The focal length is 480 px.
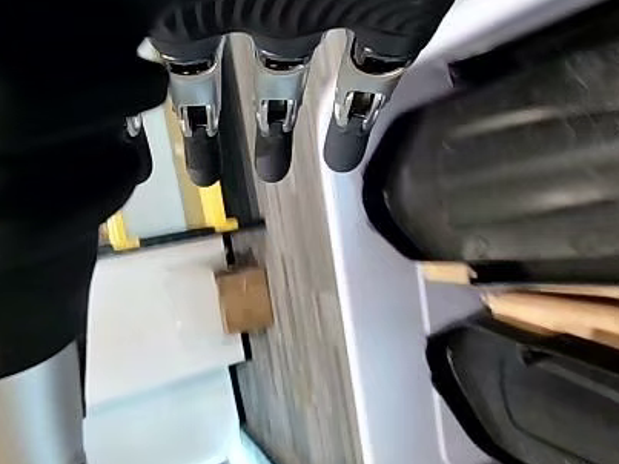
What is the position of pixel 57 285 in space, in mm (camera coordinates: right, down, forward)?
(-31, 7, 57)

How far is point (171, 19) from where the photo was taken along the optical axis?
0.269 ft

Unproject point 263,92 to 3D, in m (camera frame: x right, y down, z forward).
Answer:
(-0.015, -0.045, 0.158)

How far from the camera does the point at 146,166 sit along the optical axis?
3.58 inches

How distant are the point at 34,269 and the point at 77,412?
29 millimetres

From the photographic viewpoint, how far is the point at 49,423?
0.209 feet

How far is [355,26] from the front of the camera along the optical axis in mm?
93

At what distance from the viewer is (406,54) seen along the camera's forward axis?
0.11m

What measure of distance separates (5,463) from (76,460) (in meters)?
0.01

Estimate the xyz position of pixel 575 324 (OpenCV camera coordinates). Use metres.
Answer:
(0.171, 0.061, 0.342)

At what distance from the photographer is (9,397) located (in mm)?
58

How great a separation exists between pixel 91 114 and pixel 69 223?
13 mm

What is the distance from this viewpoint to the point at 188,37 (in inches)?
3.59

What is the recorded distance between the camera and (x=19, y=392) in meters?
0.06

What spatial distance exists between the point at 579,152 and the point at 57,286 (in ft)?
0.91

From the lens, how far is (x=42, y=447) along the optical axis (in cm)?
6.4

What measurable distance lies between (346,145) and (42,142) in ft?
0.42
